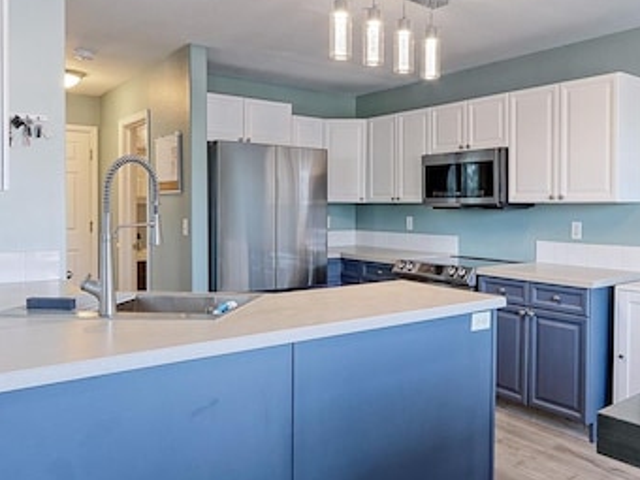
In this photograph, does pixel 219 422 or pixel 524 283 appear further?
pixel 524 283

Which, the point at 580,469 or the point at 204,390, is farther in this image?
the point at 580,469

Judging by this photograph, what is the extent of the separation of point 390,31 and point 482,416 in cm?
237

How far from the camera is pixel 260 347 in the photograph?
1722mm

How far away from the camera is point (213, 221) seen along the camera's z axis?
4253 mm

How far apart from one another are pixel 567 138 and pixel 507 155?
0.47 m

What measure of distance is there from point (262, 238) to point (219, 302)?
6.65ft

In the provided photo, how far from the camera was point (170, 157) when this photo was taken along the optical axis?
4.44 meters

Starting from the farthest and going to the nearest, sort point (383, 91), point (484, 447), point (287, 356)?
point (383, 91) > point (484, 447) > point (287, 356)

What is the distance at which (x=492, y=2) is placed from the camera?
297 cm

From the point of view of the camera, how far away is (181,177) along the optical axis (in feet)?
14.1

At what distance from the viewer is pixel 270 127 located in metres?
4.86

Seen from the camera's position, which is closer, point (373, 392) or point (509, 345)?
point (373, 392)

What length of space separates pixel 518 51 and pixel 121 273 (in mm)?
4500

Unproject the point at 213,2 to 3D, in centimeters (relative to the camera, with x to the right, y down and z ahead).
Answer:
(-56, -129, 322)

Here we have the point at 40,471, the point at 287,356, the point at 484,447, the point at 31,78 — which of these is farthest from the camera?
the point at 31,78

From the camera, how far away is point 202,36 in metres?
3.88

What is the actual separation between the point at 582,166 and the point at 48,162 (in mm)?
2976

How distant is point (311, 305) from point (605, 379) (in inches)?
79.6

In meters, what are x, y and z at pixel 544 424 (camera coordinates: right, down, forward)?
(1.35, 1.10, 3.31)

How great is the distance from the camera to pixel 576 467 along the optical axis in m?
2.73

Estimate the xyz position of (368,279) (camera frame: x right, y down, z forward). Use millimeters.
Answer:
(418, 323, 4753)

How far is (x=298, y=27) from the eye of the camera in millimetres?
3595
